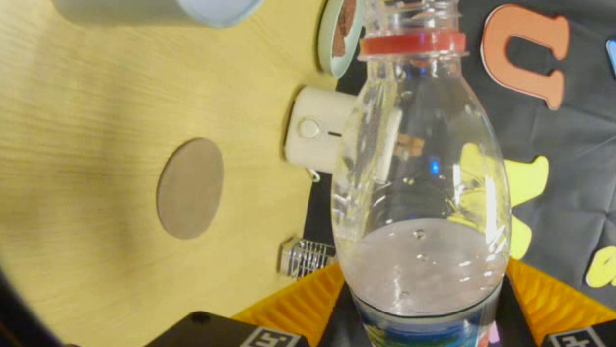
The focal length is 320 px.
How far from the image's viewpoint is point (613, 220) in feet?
2.44

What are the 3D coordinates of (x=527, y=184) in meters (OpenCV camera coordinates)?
(0.601, 0.055, 0.752)

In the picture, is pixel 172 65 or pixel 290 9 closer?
pixel 172 65

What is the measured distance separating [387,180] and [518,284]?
70 mm

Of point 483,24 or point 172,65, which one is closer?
point 172,65

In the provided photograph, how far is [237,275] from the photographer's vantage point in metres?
0.46

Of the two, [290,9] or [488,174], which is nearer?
[488,174]

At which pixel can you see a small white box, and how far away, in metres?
(315,128), 0.454 metres

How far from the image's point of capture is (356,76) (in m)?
0.73

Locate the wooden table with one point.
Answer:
[81,87]

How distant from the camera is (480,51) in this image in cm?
70.5

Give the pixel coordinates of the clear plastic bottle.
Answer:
[420,195]

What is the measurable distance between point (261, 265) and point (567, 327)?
1.741 ft

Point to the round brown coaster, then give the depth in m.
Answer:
(190, 187), 0.308 m

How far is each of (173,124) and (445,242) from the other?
0.861 feet

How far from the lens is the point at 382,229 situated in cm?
9.1

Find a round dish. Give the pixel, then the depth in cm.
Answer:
(340, 28), 48.7 cm

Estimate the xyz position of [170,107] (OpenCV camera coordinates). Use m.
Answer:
(-0.128, -0.058, 0.267)

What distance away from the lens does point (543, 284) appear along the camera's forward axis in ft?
0.29

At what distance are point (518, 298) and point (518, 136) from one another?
0.83m

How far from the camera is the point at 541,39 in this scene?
67.8cm

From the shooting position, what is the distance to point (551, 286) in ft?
0.28
